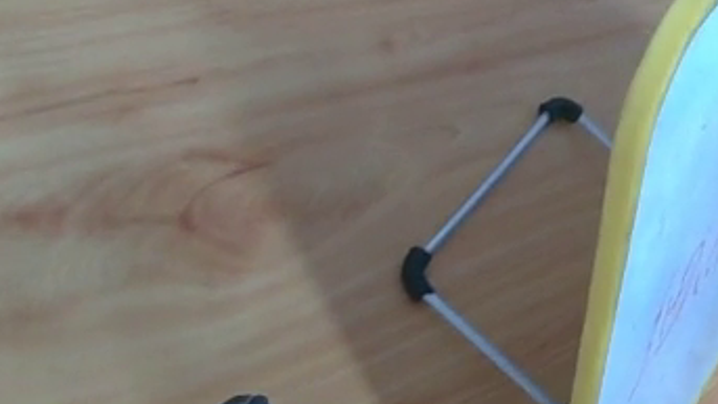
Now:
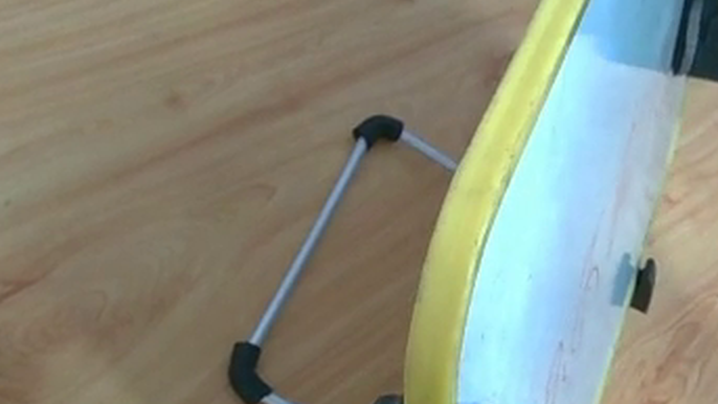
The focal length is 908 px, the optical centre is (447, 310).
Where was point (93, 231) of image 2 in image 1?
[312, 135]
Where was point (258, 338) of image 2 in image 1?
[432, 246]
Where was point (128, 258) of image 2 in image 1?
[336, 162]
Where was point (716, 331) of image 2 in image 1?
out of view
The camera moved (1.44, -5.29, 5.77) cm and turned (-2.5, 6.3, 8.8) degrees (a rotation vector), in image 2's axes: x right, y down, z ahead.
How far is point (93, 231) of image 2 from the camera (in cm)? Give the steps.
Match in image 1: (312, 135)
Lens distortion: small
Corrected for the turn = (312, 135) rotated by (2.5, -6.3, -8.8) degrees = (177, 120)
Disparity in y = 120 - 231 = -111 px
Pixels from centre = 120 - 310 = -190 px
Depth = (focal length * move down - pixels from centre * move ahead) / disparity = (908 * (-5.29) - (-190) * 5.77) / (-111) = (-4803.32 - (-1096.3)) / (-111) = -3707.02 / (-111) = 33.4 cm
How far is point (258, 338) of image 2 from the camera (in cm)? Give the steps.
Match in image 1: (432, 246)
Lens distortion: small
Corrected for the turn = (432, 246) rotated by (2.5, -6.3, -8.8) degrees = (319, 216)
Disparity in y = 216 - 338 = -122 px
Pixels from centre = 216 - 310 = -94 px
Depth = (focal length * move down - pixels from centre * move ahead) / disparity = (908 * (-5.29) - (-94) * 5.77) / (-122) = (-4803.32 - (-542.38)) / (-122) = -4260.94 / (-122) = 34.9 cm
